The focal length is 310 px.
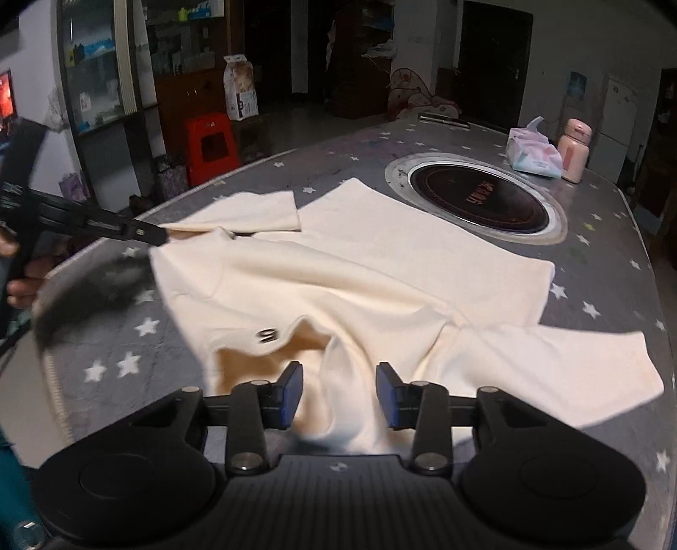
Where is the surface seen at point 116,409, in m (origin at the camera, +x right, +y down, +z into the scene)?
(-0.166, 0.087, 0.181)

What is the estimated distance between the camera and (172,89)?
5.053 feet

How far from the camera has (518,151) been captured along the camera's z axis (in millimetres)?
530

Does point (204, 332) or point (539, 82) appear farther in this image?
point (539, 82)

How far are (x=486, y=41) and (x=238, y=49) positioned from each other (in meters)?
3.668

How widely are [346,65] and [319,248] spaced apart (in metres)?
3.889

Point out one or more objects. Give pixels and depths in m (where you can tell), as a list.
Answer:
- round hob (477, 198): 0.444 m
- T-shirt (381, 262)
- table (601, 275): 0.310 m
- pink bottle (573, 150): 0.516 m
- tissue pack (535, 155): 0.523 m

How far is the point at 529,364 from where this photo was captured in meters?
0.200

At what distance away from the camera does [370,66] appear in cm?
319.9

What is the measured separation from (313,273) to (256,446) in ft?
0.623

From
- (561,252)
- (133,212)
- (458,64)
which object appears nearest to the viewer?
(561,252)

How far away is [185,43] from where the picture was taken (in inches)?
60.01

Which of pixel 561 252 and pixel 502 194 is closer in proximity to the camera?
pixel 561 252

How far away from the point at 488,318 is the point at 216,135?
2.026 m

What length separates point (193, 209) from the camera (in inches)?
15.49

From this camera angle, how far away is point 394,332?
188 mm

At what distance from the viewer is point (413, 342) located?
0.181 meters

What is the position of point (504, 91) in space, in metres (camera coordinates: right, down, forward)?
(2.414, -2.918, 3.390)
